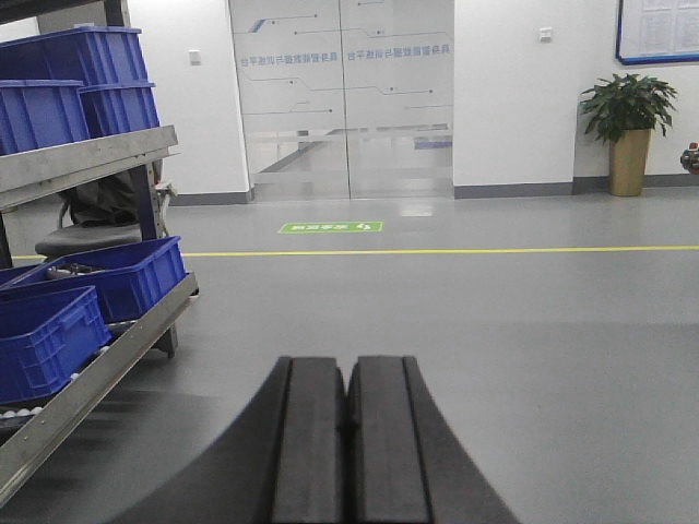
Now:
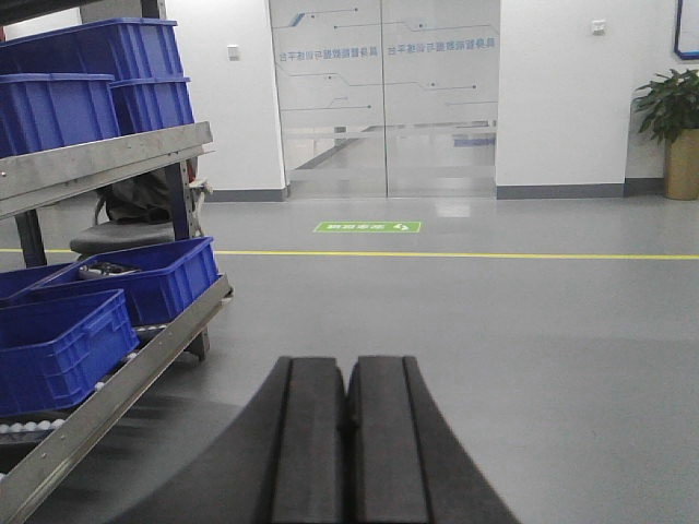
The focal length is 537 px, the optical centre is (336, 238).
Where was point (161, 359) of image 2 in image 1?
[133, 352]
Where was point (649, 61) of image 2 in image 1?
[593, 66]
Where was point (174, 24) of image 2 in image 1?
[138, 32]
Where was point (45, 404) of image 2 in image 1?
[23, 393]
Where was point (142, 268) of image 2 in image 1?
[110, 267]
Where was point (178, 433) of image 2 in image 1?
[150, 425]
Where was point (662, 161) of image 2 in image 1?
[606, 160]
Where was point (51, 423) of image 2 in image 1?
[31, 410]
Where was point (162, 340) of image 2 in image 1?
[132, 334]
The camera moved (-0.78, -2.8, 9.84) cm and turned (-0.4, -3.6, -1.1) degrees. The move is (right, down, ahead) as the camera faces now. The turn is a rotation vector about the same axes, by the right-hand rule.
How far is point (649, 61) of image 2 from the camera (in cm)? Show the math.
Same point in image 1: (593, 66)
Lens distortion: small
With the camera's turn undone = (593, 66) rotated by (0.4, 3.6, 1.1) degrees = (640, 62)
Parallax in x = 640 - 649 = -9 px, too small to triangulate
Depth ≈ 397.2 cm
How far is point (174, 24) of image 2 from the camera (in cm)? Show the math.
Same point in image 1: (138, 32)
Lens distortion: small
With the camera's turn undone = (138, 32) rotated by (0.4, 3.6, 1.1) degrees = (179, 29)
Parallax in x = 179 - 174 = 5 px, too small to triangulate
Depth ≈ 163.9 cm
